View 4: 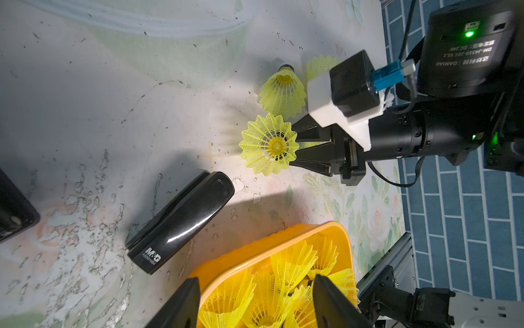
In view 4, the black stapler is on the left.
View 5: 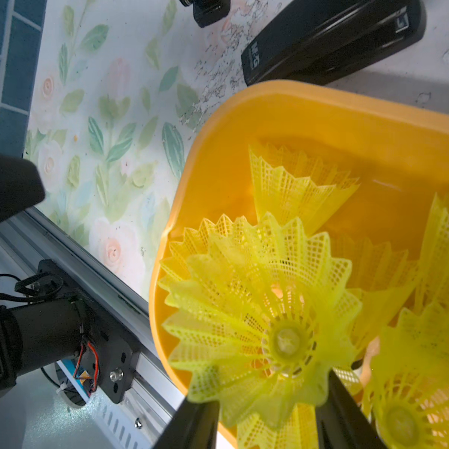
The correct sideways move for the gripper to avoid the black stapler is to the left.
